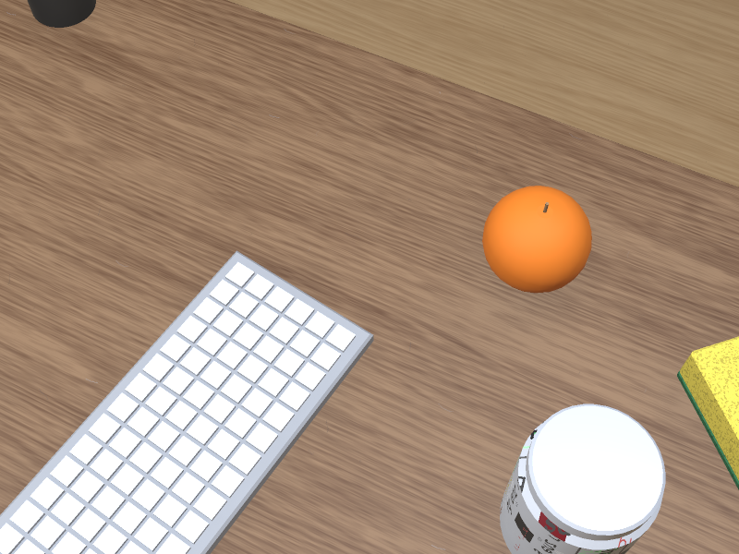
depth of the spot at 685,477
675 mm.
What depth would a depth sensor at the camera report for the spot at 732,181?
1777 mm.
What's the distance from my viewpoint to the jar at pixel 583,485?
552 mm.
In terms of distance to the camera, which is greater: the keyboard at pixel 190,424 or the spot at 634,474?
The keyboard at pixel 190,424.
Which one is more distant from the lens: the spot at 357,113 or the spot at 123,497?
The spot at 357,113.
The spot at 248,205 is how far from the camera?
789 mm.
